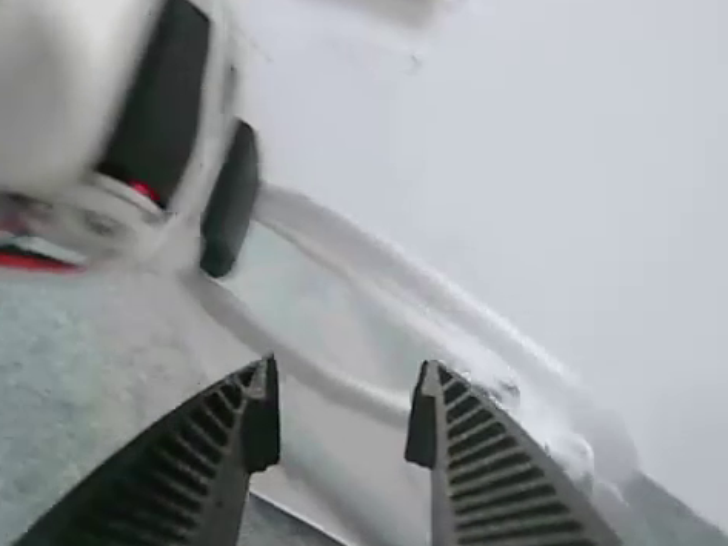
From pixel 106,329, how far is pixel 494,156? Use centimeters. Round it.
30
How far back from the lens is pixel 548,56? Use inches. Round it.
19
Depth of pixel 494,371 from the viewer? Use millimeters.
500
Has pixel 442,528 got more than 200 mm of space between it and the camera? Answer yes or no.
No.
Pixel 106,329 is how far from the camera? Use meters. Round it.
0.40
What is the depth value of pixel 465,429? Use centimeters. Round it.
11
